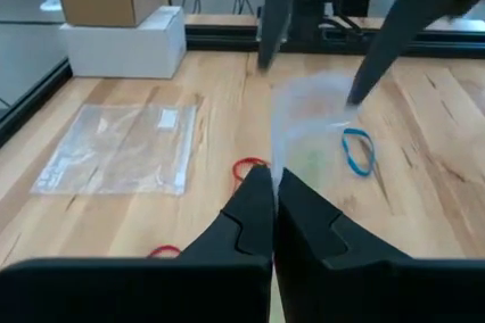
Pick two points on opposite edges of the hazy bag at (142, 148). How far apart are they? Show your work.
Actual size: about 15.6 cm
Edges: (57, 148), (191, 149)
Apparent size = sqrt((191 - 57)^2 + (149 - 148)^2) = 134 px
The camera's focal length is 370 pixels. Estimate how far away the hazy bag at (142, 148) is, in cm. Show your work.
Depth = focal length * actual size / apparent size = 370 * 15.6 / 134 = 43.1 cm
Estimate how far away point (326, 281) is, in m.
0.058
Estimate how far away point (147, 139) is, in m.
0.439
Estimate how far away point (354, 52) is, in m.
0.610
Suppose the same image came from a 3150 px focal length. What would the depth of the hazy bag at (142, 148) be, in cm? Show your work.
Depth = focal length * actual size / apparent size = 3150 * 15.6 / 134 = 366.7 cm
